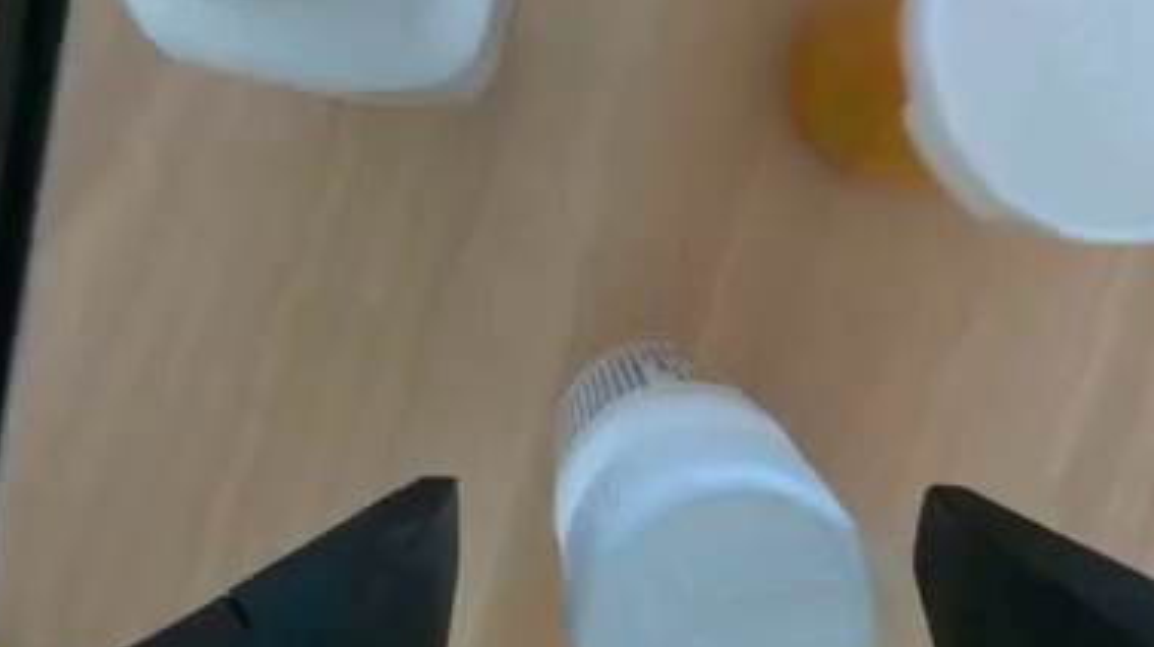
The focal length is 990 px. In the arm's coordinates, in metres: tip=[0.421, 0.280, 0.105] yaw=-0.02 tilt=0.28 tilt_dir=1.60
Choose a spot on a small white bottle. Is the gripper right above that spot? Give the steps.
Small white bottle: pixel (709, 584)
Going straight down, the gripper lands at: (694, 529)
Offset right in the picture ≈ 0.002 m
Offset up in the picture ≈ -0.006 m
Picture right, in the arm's axes = (cos(yaw), sin(yaw)) = (cos(-0.02), sin(-0.02)) = (1.000, -0.020)
Picture up, in the arm's axes = (-sin(yaw), cos(yaw)) = (0.020, 1.000)
Move = offset right · picture right + offset up · picture up = 0.002 · (1.000, -0.020) + (-0.006) · (0.020, 1.000) = (0.002, -0.006) m
Goal = tip + move = (0.421, 0.280) + (0.002, -0.006) = (0.423, 0.274) m
Length of the move = √(0.002² + (-0.006)²) = 0.006 m
Lined up (within 0.02 m)? 0.006 < 0.02, so yes
